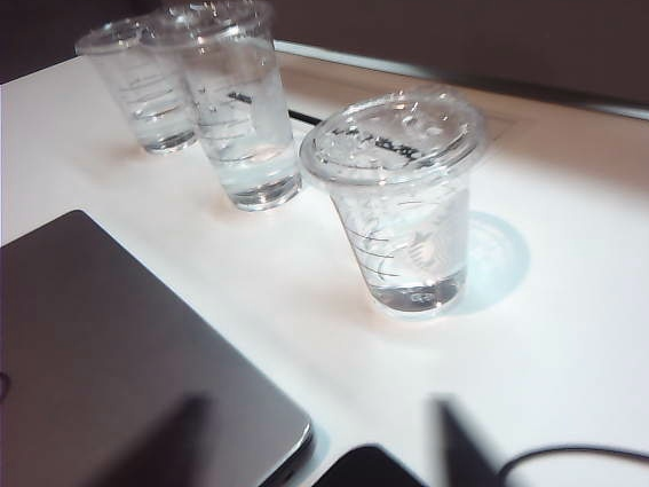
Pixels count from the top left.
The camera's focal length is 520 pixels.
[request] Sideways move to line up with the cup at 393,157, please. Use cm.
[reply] 1.5 centimeters to the right
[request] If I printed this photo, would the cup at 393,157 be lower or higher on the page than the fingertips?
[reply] higher
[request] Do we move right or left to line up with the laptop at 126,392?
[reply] left
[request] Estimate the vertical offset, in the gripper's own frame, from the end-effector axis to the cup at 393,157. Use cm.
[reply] 2.8 centimeters down
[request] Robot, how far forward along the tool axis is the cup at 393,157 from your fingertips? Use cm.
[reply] roughly 16.5 centimeters
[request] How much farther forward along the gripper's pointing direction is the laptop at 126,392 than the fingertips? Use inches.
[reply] roughly 4.7 inches
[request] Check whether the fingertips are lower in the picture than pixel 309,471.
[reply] no
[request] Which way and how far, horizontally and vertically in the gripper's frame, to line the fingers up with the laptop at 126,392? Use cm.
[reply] 12.2 centimeters to the left, then 14.2 centimeters down
